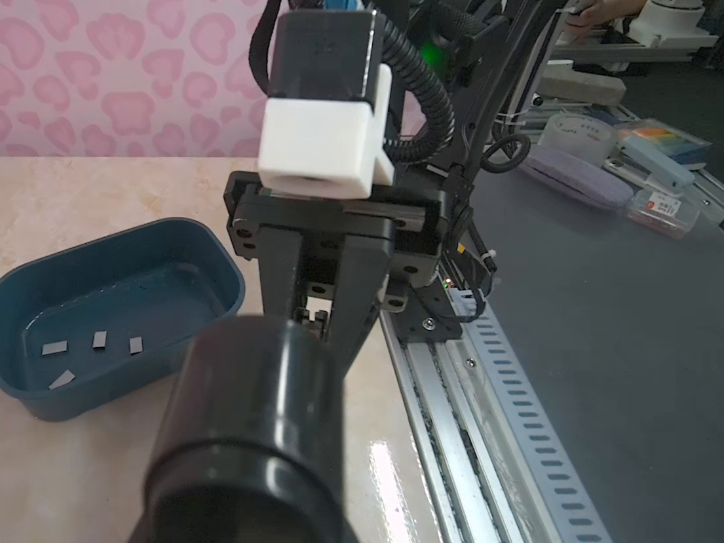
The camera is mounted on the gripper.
Q: How much further away from here is the spot at pixel (499, 426) than the spot at pixel (283, 134)?
(A) 347 mm
(B) 1120 mm
(C) 2012 mm
(D) 623 mm
A: (A) 347 mm
Q: Is the spot at pixel (559, 169) more than 400 mm from where the picture was taken?
(A) No
(B) Yes
A: (B) Yes
Q: Can you tell how far the spot at pixel (485, 265) is from the camera?
(A) 367 mm
(B) 1031 mm
(C) 615 mm
(D) 1727 mm
A: (C) 615 mm
Q: is the spot at pixel (696, 199) closer than 600 mm to the camera
(A) No
(B) Yes
A: (A) No
Q: Which one is farther, camera-wise: the spot at pixel (656, 482) or the spot at pixel (280, 96)?
(A) the spot at pixel (656, 482)
(B) the spot at pixel (280, 96)
A: (A) the spot at pixel (656, 482)
Q: I want to know how far the spot at pixel (499, 426) is from the spot at pixel (283, 134).
(A) 190 mm
(B) 413 mm
A: (B) 413 mm
Q: If you measured straight from the spot at pixel (485, 265) to the spot at pixel (280, 96) with a ruler, what would you get?
(A) 520 mm
(B) 274 mm
A: (A) 520 mm
